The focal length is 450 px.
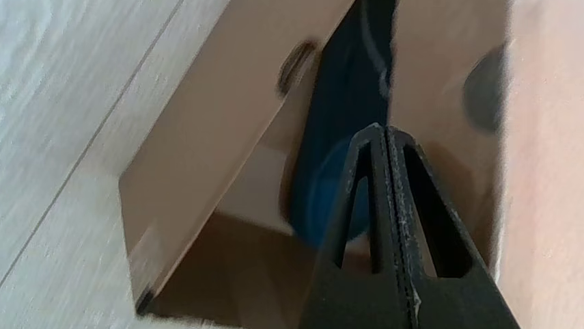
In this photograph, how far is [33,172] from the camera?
1.125 ft

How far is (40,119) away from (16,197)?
6.5cm

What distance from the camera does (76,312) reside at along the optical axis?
41.9 cm

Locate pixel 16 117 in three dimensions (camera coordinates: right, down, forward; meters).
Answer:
(-0.184, -0.032, 0.321)

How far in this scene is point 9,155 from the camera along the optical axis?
0.331 metres

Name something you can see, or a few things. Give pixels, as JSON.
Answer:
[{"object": "blue shoe", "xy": [345, 113]}]

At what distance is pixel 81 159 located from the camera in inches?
13.70

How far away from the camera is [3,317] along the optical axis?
392 mm

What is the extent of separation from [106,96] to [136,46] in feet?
0.138

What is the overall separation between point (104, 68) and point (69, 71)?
0.022m

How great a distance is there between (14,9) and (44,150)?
9.8cm

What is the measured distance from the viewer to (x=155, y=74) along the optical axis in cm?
32.8

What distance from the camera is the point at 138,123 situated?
341mm

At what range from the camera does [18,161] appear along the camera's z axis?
1.102 ft

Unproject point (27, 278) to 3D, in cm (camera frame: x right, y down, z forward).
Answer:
(-21.1, 9.1, 38.4)
